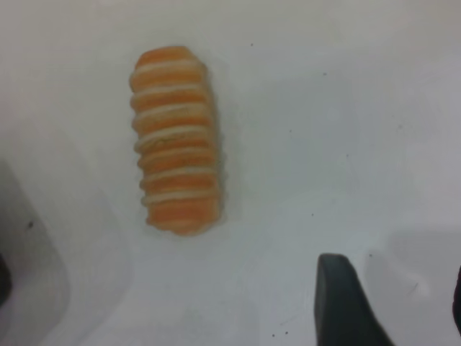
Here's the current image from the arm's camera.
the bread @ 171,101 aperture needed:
6 cm
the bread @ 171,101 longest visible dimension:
15 cm
